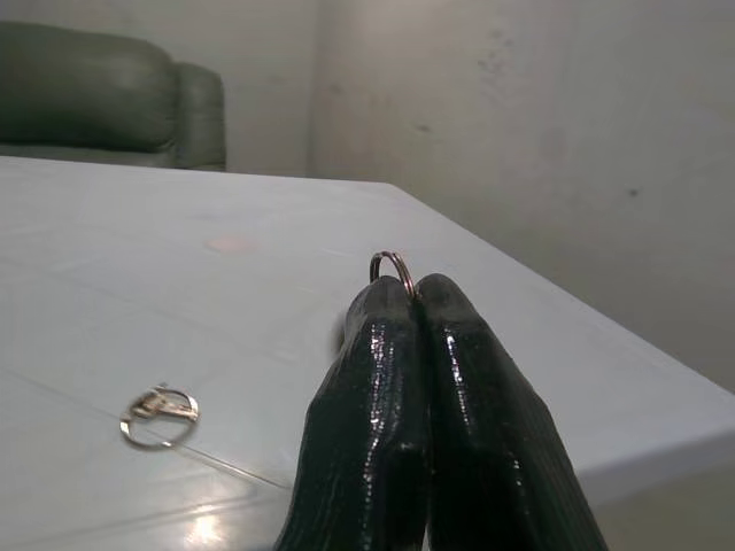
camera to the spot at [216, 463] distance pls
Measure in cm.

Maybe 25.0 centimeters.

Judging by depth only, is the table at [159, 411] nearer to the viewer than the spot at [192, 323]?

yes

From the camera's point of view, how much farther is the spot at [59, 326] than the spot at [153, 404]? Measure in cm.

6.6 centimeters, approximately.

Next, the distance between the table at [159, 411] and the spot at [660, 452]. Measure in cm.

Looks like 32.4 centimeters.

